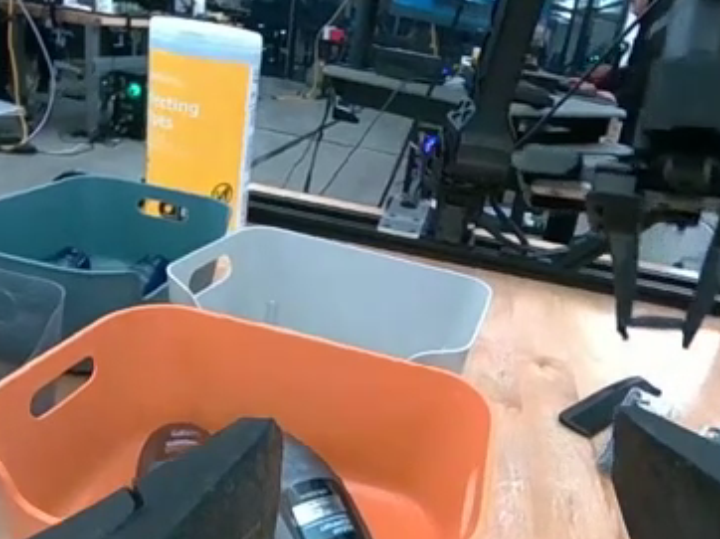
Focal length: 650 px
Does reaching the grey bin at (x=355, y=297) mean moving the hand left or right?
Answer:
left
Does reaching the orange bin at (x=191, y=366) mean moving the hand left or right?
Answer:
left
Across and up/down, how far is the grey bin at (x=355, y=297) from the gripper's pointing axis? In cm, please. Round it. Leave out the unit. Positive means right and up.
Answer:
[-4, -10]
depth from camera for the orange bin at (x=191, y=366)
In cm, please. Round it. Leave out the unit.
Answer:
36
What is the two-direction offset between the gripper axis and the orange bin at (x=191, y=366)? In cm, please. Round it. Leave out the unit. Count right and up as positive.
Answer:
[-12, -9]
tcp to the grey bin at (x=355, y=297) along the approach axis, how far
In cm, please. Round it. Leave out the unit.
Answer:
38
